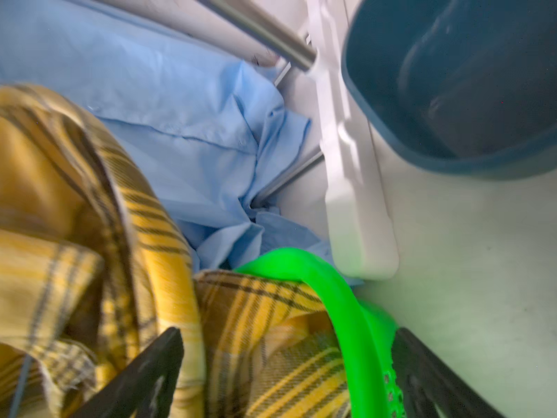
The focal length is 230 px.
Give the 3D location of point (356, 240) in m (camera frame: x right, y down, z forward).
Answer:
(0.057, 0.021, 0.168)

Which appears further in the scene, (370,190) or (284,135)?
(284,135)

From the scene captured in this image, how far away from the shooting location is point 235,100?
40.5cm

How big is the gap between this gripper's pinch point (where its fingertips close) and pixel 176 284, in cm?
7.4

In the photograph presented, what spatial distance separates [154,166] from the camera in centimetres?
27.9

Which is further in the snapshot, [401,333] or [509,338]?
[509,338]

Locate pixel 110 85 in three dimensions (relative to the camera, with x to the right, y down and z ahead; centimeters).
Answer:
(-22.9, -15.7, 32.4)

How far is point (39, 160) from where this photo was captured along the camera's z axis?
0.403 feet

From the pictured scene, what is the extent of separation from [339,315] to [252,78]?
0.370 m

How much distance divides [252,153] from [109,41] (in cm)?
24.0

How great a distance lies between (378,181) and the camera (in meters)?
0.200

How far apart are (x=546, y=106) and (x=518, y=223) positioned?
0.205 ft

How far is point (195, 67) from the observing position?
37.1 cm

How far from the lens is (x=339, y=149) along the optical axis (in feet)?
0.651

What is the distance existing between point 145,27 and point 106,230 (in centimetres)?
35.3

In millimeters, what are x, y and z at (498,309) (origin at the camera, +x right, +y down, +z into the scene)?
(125, 54, 130)

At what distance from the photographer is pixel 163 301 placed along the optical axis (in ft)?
0.430

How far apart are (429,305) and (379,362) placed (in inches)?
3.51

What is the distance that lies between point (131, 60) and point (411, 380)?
0.447 metres

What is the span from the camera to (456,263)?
150 mm

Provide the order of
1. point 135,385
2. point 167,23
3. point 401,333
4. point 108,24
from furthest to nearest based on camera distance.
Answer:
1. point 167,23
2. point 108,24
3. point 401,333
4. point 135,385

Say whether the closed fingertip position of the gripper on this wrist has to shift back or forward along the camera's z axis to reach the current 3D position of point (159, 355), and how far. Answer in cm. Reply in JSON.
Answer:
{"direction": "back", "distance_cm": 1.7}

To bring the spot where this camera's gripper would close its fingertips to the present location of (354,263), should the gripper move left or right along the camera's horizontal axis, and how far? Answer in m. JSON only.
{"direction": "right", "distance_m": 0.052}

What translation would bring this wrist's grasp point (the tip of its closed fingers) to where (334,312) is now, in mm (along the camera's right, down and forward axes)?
(23, -6, 11)

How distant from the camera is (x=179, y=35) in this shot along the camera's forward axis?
36.8 cm

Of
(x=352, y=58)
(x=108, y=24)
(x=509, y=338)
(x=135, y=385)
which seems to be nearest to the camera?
(x=135, y=385)

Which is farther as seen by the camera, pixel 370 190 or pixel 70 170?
pixel 370 190
